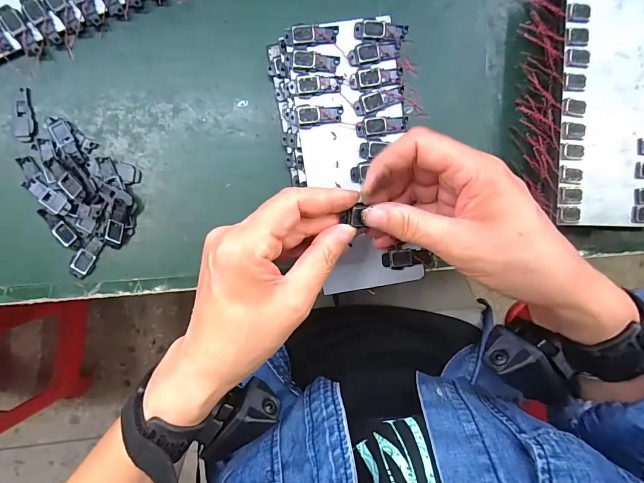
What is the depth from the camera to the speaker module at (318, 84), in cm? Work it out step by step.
Edge pixels: (287, 86), (342, 83)
True size parallel to the image plane ~ 4.1 cm
Size in pixels = sqrt((342 - 287)**2 + (86 - 83)**2) = 55 px
Focal length ~ 370 px
Distance = focal length * true size / size in pixels = 370 * 4.1 / 55 = 27.6 cm
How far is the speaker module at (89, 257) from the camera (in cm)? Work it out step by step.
Edge pixels: (96, 236), (76, 277)
True size parallel to the image plane ~ 3.6 cm
Size in pixels = sqrt((96 - 76)**2 + (277 - 236)**2) = 46 px
Distance = focal length * true size / size in pixels = 370 * 3.6 / 46 = 29.0 cm
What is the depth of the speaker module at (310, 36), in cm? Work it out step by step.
Edge pixels: (284, 34), (337, 34)
True size parallel to the image plane ~ 3.9 cm
Size in pixels = 337 - 284 = 53 px
Distance = focal length * true size / size in pixels = 370 * 3.9 / 53 = 27.2 cm
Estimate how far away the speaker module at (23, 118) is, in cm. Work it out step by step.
Edge pixels: (24, 87), (24, 142)
True size parallel to the image plane ~ 4.3 cm
Size in pixels = 142 - 87 = 55 px
Distance = focal length * true size / size in pixels = 370 * 4.3 / 55 = 28.9 cm
